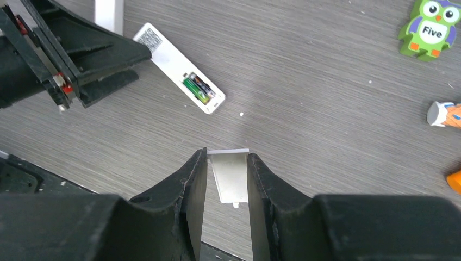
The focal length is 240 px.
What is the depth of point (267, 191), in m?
0.084
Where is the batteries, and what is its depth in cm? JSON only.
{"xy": [198, 88], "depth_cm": 31.2}
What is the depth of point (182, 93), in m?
0.335
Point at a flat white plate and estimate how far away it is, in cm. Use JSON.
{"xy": [231, 176], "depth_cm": 16.2}
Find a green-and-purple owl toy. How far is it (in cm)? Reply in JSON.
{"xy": [430, 30], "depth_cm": 27.8}
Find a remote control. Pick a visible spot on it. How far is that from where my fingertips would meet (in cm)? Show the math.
Where the fingertips would meet: at (227, 158), depth ≈ 14.9 cm
Remote control: at (179, 68), depth ≈ 31.4 cm
Ahead = object depth − fingertip depth = 31.4 − 14.9 = 16.5 cm
Right of the fingertips ≈ -6.7 cm
Down from the fingertips ≈ -10.1 cm
Total distance = √(ahead² + right² + down²) = √(16.5² + (-6.7)² + (-10.1)²) = 20.5 cm
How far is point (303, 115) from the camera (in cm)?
31.6
